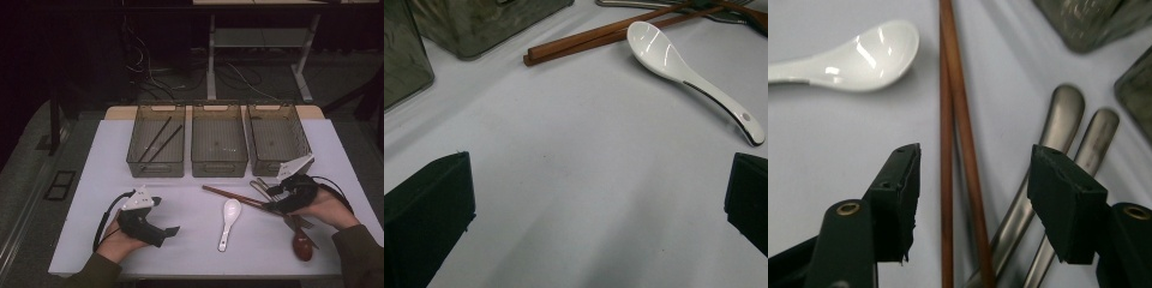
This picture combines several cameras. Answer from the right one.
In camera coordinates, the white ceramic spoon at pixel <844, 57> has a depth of 15 cm.
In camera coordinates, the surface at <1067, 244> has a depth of 7 cm.
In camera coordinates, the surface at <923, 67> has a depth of 16 cm.
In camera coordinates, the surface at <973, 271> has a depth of 12 cm.
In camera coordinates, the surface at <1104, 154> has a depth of 13 cm.
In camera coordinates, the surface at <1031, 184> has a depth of 9 cm.
